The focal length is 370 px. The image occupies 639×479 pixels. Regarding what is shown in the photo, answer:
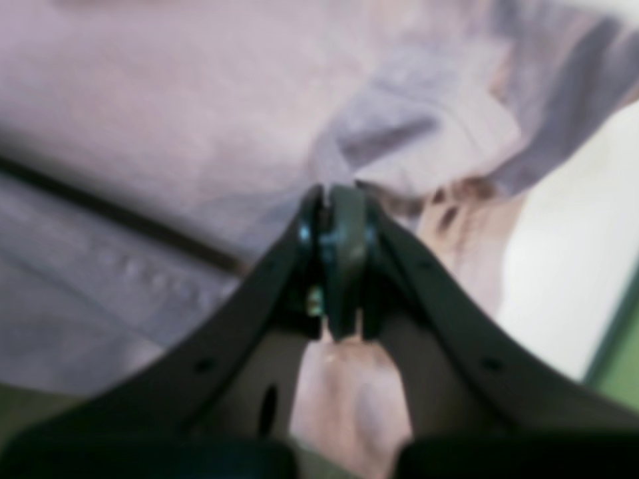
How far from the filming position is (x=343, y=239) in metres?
0.09

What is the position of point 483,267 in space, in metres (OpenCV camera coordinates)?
(0.074, 0.013, 0.157)

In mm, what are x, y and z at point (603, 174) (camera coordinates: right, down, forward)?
(134, -31, 160)

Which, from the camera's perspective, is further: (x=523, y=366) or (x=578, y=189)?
(x=578, y=189)

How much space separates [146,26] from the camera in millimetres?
120

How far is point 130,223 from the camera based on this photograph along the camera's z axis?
0.13 meters

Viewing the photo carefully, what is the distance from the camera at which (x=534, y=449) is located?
36 millimetres

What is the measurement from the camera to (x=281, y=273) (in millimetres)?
83

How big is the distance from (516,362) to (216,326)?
0.05 metres

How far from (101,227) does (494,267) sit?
0.509 feet

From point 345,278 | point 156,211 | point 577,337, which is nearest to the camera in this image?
point 345,278

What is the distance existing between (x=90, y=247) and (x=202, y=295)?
1.51 inches

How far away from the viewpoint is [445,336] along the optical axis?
0.06m

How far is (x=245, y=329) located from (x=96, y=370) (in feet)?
0.31

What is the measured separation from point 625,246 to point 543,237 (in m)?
0.05

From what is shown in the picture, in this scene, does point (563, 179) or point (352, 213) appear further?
point (563, 179)

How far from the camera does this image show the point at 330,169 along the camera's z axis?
5.24 inches

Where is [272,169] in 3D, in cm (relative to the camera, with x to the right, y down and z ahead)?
(-1.6, -2.5, 13.3)

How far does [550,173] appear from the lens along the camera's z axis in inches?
5.96

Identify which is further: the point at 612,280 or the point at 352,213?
the point at 612,280

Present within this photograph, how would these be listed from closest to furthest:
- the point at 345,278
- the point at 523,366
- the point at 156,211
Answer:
the point at 523,366, the point at 345,278, the point at 156,211

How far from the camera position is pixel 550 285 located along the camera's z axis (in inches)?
6.61
